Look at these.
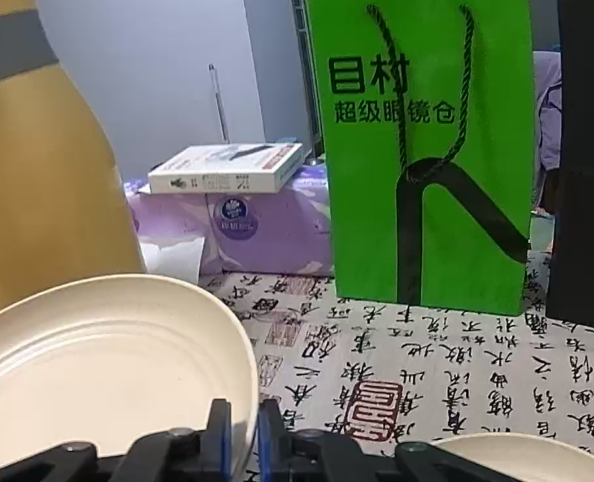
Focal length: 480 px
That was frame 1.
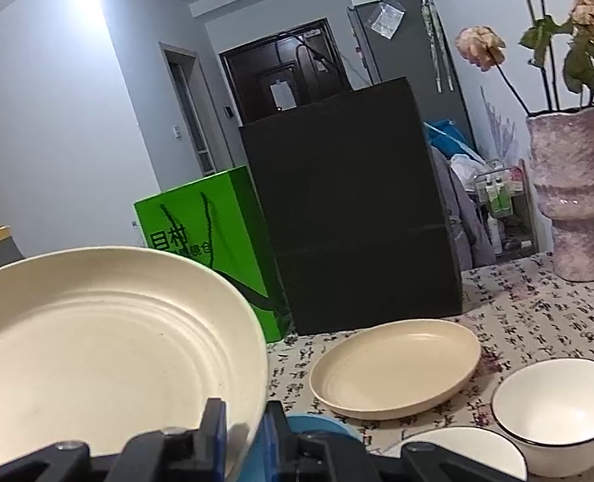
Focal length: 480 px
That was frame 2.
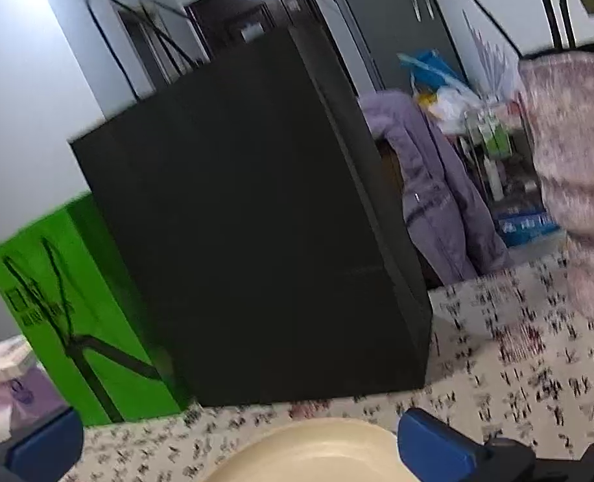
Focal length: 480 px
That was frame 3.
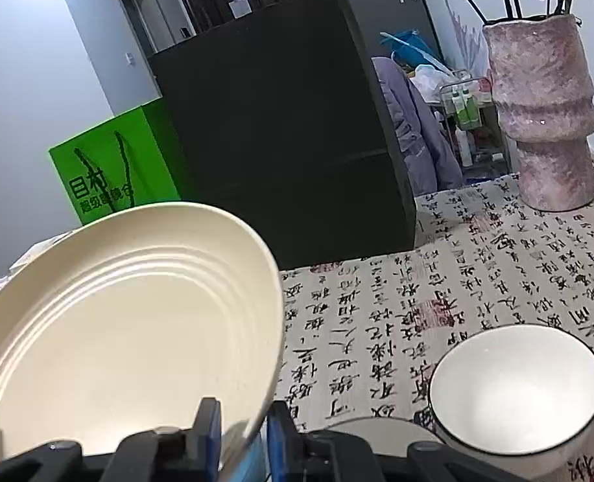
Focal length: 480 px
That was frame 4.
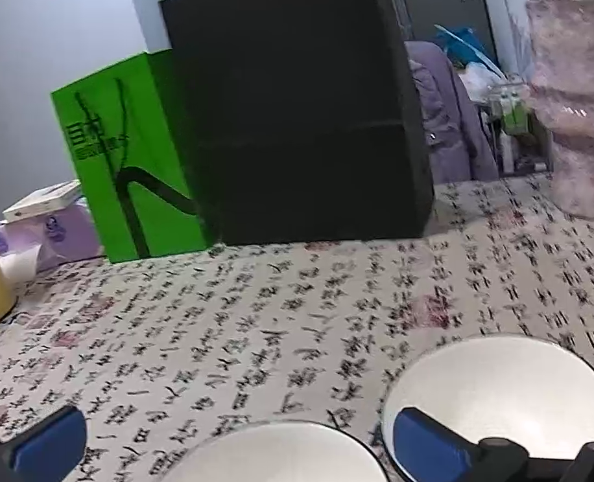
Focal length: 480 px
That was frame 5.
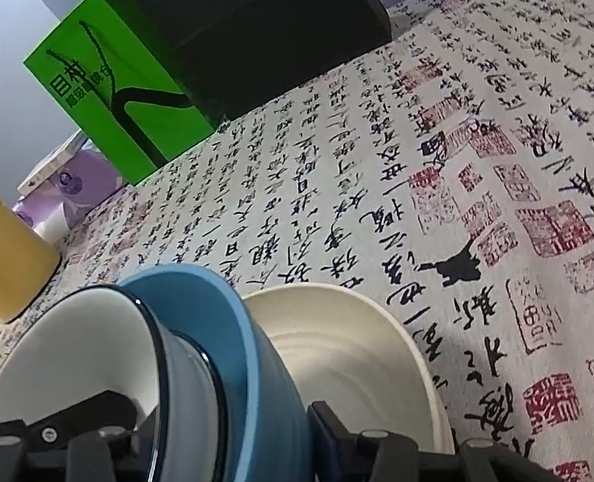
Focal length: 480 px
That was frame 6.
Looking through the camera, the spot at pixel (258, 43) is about 601 millimeters away.
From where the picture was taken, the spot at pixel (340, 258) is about 312 millimeters away.
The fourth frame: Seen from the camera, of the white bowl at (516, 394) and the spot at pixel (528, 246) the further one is the spot at pixel (528, 246).
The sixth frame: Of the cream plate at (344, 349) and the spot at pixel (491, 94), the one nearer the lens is the cream plate at (344, 349).
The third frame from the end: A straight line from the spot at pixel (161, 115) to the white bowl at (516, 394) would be 566 millimeters long.
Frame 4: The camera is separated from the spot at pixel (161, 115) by 651 millimeters.
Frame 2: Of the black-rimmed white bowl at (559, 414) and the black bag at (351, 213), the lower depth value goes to the black-rimmed white bowl.
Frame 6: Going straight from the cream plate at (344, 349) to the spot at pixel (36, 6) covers 3210 millimeters.
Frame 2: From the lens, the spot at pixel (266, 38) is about 4870 millimeters away.
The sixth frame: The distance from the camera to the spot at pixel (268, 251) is 368 millimeters.
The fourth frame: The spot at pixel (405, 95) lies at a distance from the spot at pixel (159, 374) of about 1190 millimeters.
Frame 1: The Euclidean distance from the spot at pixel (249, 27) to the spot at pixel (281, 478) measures 2798 millimeters.
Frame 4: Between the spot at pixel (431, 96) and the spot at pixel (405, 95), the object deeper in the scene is the spot at pixel (431, 96).
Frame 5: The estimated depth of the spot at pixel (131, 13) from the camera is 2681 millimeters.
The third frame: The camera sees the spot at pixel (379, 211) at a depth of 411 millimeters.
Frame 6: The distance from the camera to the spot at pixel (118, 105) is 675 millimeters.
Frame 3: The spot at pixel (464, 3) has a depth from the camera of 2028 millimeters.
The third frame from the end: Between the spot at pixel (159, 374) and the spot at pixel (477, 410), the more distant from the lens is the spot at pixel (477, 410).
